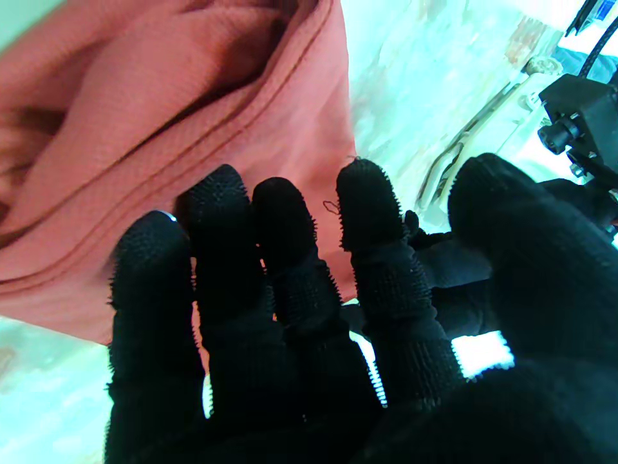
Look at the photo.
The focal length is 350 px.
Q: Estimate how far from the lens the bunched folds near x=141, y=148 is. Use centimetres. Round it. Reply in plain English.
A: I'd say 10 cm.
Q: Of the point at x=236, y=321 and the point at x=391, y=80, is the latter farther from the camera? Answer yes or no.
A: yes
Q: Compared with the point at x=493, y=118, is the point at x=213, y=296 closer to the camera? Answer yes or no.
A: yes
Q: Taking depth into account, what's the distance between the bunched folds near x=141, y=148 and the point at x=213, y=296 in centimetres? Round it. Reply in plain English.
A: Roughly 4 cm.
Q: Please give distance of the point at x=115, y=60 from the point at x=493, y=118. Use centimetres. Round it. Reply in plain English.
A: I'd say 57 cm.
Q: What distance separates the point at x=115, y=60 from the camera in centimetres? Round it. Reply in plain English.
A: Its depth is about 10 cm.
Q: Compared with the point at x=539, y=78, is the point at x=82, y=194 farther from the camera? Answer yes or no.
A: no
